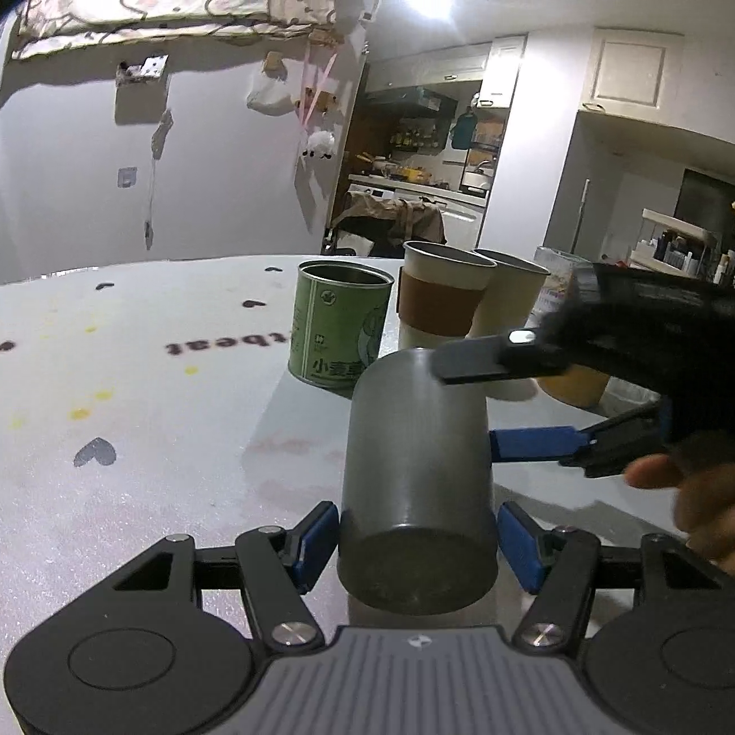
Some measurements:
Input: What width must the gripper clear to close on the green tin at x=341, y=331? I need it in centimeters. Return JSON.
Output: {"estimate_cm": 6.6}
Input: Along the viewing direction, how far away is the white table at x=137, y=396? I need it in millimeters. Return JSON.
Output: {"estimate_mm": 238}
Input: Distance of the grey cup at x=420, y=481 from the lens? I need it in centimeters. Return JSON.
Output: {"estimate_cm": 12.5}
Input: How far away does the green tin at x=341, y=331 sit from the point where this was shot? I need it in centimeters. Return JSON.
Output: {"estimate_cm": 28.3}
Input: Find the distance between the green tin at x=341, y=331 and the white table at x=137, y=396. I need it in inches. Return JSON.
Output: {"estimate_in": 5.9}
